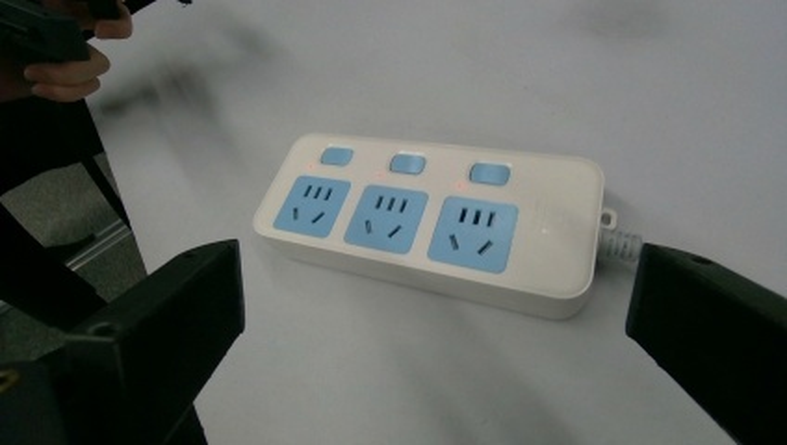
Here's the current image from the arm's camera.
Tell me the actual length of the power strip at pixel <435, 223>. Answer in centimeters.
~16.5 cm
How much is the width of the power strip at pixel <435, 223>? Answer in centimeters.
~7.4 cm
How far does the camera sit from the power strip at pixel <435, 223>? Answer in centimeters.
~18.5 cm
